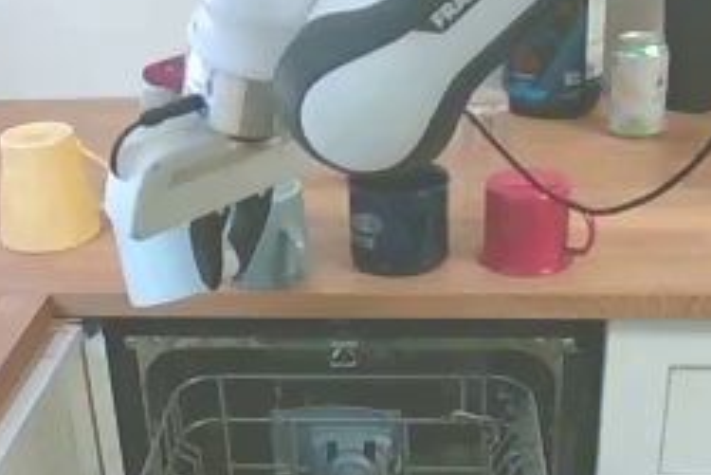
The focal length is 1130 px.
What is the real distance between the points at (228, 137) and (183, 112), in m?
0.041
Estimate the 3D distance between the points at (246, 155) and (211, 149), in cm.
3.8
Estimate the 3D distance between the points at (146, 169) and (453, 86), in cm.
22.7
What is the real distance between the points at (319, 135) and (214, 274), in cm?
27.7
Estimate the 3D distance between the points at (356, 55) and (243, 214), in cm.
27.9
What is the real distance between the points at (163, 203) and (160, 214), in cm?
1.0
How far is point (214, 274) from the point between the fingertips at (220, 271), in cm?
2.5
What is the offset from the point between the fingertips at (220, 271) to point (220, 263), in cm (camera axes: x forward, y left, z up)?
-3.0, 0.0, 0.8
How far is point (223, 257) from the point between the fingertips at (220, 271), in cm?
3.5
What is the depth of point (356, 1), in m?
0.607
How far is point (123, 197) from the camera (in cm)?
74.8
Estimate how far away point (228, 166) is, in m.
0.773
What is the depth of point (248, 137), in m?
0.752
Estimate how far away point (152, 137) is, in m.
0.727
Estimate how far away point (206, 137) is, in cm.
73.9
